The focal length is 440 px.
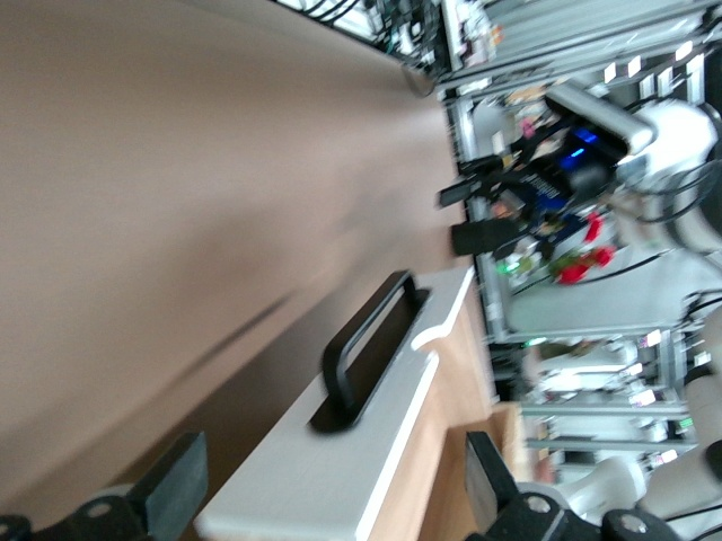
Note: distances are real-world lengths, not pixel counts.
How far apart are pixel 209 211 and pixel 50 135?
0.13 meters

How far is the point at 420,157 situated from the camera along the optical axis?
1060mm

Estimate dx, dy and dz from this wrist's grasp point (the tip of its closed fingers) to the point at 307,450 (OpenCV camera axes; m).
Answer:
(-0.019, 0.027, 0.059)

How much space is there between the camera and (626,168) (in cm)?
48.7

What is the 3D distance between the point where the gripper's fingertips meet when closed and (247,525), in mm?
66

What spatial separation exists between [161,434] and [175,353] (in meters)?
0.06

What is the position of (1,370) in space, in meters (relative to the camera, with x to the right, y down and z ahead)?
(-0.185, 0.048, 0.221)

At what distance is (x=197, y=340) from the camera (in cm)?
34.2

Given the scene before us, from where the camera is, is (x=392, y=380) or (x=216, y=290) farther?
(x=216, y=290)

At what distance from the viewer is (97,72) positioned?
0.29 meters

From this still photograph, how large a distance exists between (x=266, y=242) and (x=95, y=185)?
0.18 m

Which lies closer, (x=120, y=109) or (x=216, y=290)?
(x=120, y=109)

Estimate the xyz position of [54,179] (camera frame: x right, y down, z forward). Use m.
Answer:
(-0.182, -0.056, 0.255)

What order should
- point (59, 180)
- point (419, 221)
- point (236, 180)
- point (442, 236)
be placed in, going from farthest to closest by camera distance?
point (442, 236)
point (419, 221)
point (236, 180)
point (59, 180)

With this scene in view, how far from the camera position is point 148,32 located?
1.084 ft

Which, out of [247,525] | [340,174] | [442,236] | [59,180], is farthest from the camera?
[442,236]

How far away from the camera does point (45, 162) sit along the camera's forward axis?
0.824 ft

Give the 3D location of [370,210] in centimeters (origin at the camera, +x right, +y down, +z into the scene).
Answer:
(1.0, -10.6, 71.1)

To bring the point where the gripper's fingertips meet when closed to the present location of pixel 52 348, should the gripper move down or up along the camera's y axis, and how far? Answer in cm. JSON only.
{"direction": "up", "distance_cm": 2.1}

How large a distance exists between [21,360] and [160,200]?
141mm

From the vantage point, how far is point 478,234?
1.20m

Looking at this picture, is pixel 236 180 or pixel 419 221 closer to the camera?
pixel 236 180

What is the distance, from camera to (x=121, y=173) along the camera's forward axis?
0.971 ft

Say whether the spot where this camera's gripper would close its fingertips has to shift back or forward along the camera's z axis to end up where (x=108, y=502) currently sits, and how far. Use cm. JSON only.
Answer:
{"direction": "back", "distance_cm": 6.0}

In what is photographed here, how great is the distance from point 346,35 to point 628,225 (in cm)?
52.1

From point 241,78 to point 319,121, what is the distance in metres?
0.16

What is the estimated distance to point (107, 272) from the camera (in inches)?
10.99
